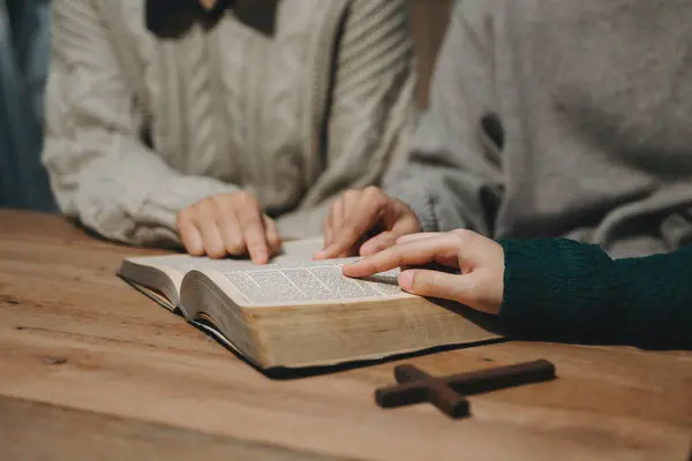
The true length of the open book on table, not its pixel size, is 30 cm.
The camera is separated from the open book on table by 89 cm.
